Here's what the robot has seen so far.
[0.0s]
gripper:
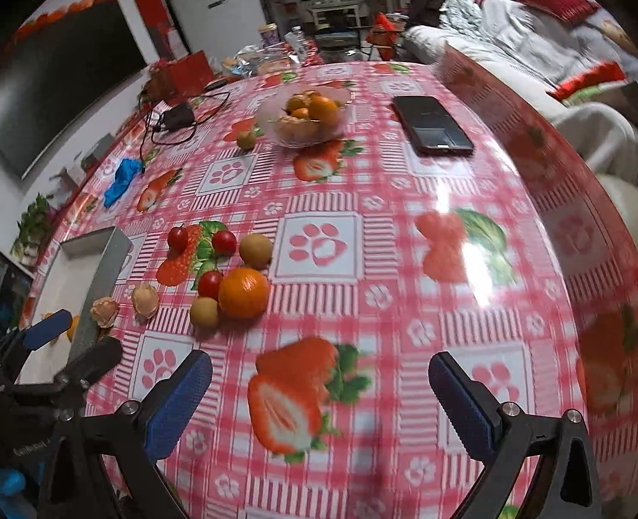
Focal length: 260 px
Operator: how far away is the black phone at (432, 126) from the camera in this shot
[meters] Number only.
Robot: 0.278
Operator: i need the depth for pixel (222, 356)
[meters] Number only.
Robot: 0.175
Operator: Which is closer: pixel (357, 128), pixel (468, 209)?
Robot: pixel (468, 209)
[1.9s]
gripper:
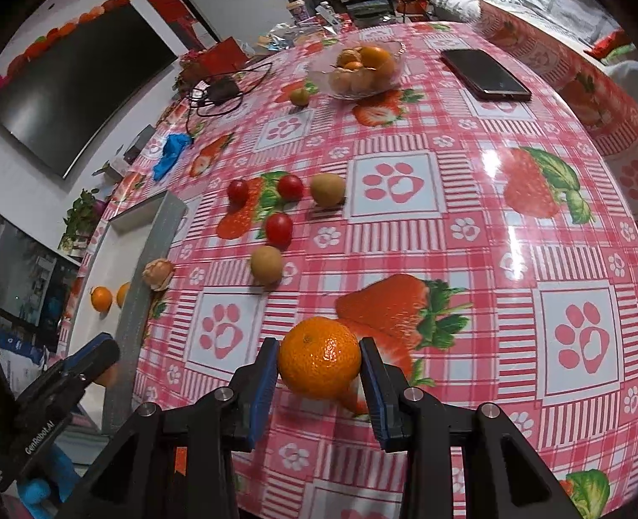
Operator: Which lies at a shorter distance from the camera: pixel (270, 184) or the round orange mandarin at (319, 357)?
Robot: round orange mandarin at (319, 357)
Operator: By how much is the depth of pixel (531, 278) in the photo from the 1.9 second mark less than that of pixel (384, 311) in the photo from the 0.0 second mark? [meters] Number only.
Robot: 0.056
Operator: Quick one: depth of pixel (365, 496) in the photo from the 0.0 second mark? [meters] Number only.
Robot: 0.107
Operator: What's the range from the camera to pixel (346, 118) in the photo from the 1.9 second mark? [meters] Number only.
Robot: 0.254
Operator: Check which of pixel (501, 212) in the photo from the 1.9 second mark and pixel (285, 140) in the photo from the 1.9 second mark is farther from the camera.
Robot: pixel (285, 140) in the photo from the 1.9 second mark
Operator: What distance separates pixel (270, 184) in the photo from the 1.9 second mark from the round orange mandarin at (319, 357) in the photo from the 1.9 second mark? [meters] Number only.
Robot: 0.190
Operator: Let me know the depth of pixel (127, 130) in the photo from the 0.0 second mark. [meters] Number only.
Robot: 1.541
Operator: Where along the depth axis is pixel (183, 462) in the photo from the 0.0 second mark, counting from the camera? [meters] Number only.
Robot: 0.129
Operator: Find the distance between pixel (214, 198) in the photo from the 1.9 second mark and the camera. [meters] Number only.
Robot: 0.270
